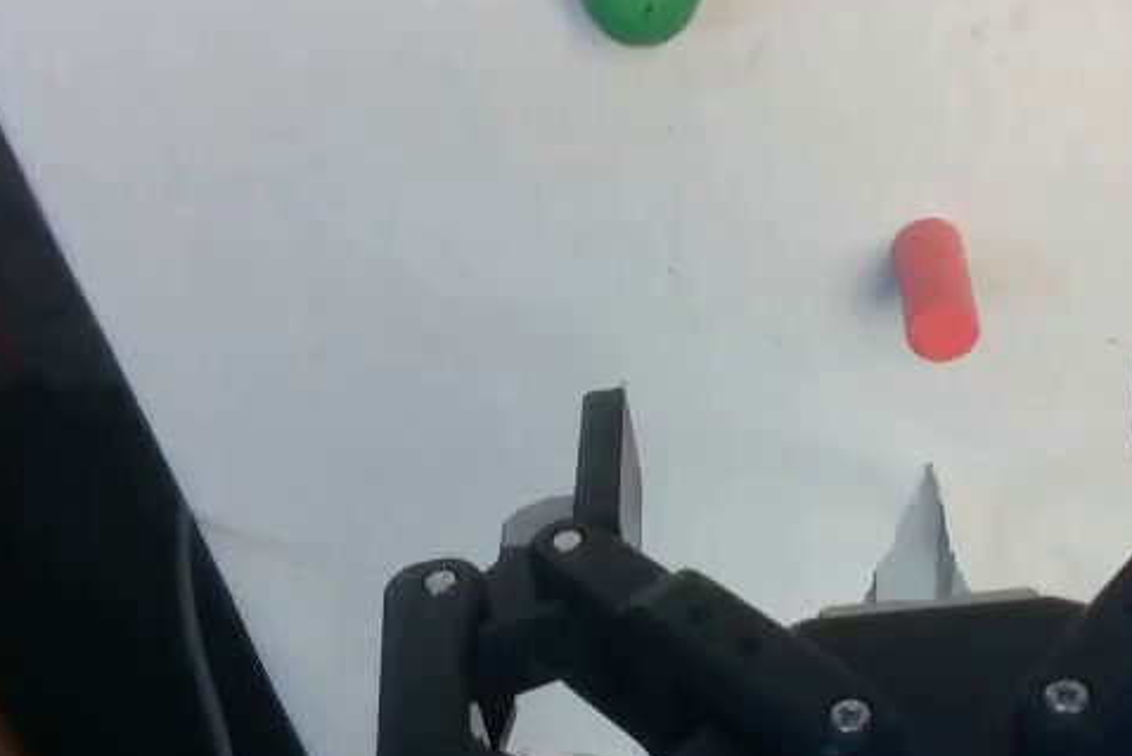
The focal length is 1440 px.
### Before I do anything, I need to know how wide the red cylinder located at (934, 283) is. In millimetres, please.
27 mm

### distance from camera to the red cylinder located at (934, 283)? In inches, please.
23 in

